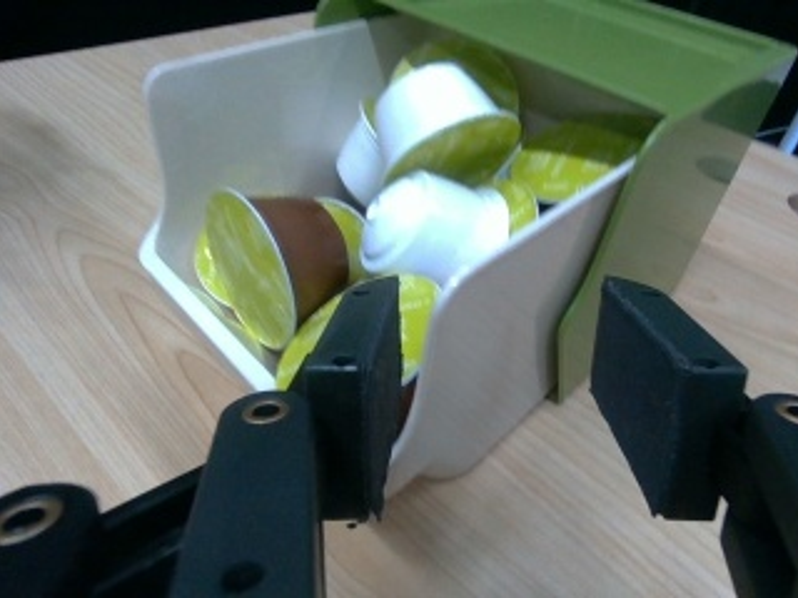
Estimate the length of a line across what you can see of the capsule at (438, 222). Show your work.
Real size ≈ 3.3 cm
Opposite edges: (427, 277), (448, 179)
Apparent size = √((448 - 427)² + (277 - 179)²) = 100 px
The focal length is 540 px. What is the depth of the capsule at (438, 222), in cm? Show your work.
Distance from the camera = focal length · real size / apparent size = 540 · 3.3 / 100 = 17.8 cm
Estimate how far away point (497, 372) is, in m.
0.163
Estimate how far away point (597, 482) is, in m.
0.206
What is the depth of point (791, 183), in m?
0.423
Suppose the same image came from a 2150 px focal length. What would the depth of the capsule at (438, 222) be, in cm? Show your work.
Distance from the camera = focal length · real size / apparent size = 2150 · 3.3 / 100 = 71.0 cm
